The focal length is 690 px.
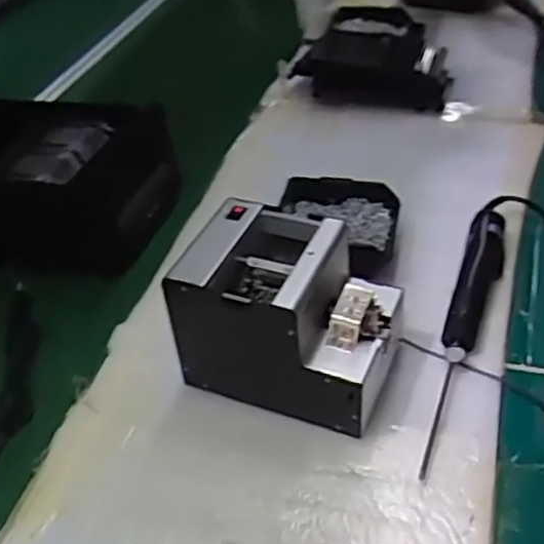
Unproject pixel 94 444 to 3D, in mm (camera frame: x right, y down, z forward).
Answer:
(-159, 156, 620)

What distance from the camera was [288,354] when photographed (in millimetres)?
573

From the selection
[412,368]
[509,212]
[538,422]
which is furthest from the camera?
[509,212]

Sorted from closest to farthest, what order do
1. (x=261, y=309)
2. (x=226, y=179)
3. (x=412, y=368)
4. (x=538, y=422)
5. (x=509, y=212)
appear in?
(x=261, y=309) → (x=538, y=422) → (x=412, y=368) → (x=509, y=212) → (x=226, y=179)

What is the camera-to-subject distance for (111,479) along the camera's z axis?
595 mm

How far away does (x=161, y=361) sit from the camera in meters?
0.691

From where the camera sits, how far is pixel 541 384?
2.131 ft

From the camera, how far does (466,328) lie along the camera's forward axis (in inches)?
26.10

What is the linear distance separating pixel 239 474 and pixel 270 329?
0.137 m

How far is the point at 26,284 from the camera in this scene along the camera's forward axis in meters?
0.810

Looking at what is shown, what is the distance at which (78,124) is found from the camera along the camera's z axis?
87.8 cm

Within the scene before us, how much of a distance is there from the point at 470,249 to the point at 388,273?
3.89 inches

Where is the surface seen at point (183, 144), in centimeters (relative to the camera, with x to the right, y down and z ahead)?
(-15.4, -22.2, 120.4)

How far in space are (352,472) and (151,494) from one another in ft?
0.564

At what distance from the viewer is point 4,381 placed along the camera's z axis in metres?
0.679

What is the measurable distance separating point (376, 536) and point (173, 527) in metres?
0.162

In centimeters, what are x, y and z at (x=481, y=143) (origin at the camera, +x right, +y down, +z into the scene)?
(30.3, -18.6, 100.4)

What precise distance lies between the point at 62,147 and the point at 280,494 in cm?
51.8

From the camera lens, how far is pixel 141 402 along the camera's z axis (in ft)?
2.156

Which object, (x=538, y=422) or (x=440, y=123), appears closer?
(x=538, y=422)

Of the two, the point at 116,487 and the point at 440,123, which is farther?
the point at 440,123

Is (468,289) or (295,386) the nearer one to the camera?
(295,386)

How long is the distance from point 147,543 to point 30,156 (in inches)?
19.75
